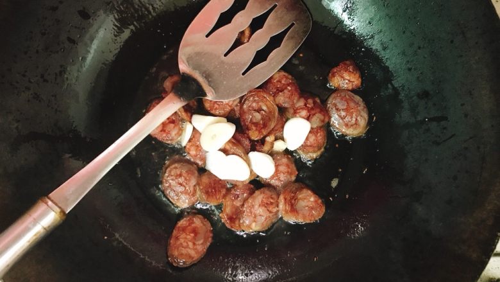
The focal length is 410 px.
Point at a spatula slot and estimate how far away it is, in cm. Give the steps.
Position in the image: (253, 27)
Edge pixels: (224, 56), (276, 4)
Apparent size = sqrt((276 - 224)**2 + (56 - 4)**2) = 74 px
Physical size ~ 5.3 cm
Distance from the camera = focal length * physical size / apparent size = 410 * 5.3 / 74 = 29.4 cm
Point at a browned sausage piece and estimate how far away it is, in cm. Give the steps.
Position in the image: (189, 241)
Edge pixels: (175, 265), (202, 216)
Apparent size = sqrt((202 - 175)**2 + (265 - 216)**2) = 56 px
Physical size ~ 3.8 cm
Distance from the camera = focal length * physical size / apparent size = 410 * 3.8 / 56 = 27.8 cm
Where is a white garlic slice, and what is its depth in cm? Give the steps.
Position in the image: (216, 135)
Edge pixels: (201, 145), (234, 124)
Apparent size = sqrt((234 - 201)**2 + (145 - 124)**2) = 39 px
Physical size ~ 2.6 cm
Distance from the camera = focal length * physical size / apparent size = 410 * 2.6 / 39 = 27.3 cm
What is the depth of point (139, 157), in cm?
30.4
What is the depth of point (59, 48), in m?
0.281
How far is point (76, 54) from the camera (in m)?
0.289
